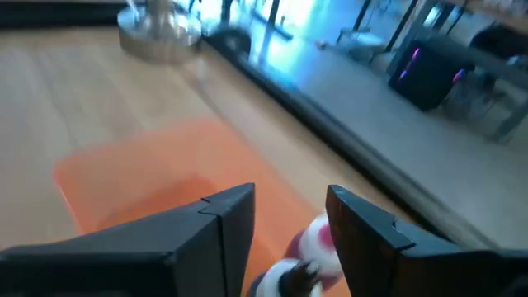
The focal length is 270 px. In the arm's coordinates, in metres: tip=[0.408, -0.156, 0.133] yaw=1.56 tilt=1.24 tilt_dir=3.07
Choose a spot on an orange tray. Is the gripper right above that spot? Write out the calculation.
Orange tray: at (148, 178)
Spot straight below the gripper: below the picture
Error right in the picture ≈ -0.106 m
Error up in the picture ≈ 0.108 m
Picture right, in the arm's axes = (cos(yaw), sin(yaw)) = (cos(1.56), sin(1.56)) = (0.011, 1.000)
Picture up, in the arm's axes = (-sin(yaw), cos(yaw)) = (-1.000, 0.011)
Move = error right * picture right + error up * picture up = -0.106 * (0.011, 1.000) + 0.108 * (-1.000, 0.011) = (-0.109, -0.105) m
Target = tip + move = (0.408, -0.156) + (-0.109, -0.105) = (0.299, -0.261) m
Distance to move = sqrt((-0.109)^2 + (-0.105)^2) = 0.151 m
Lined up (within 0.02 m)? 0.151 >= 0.02, so no
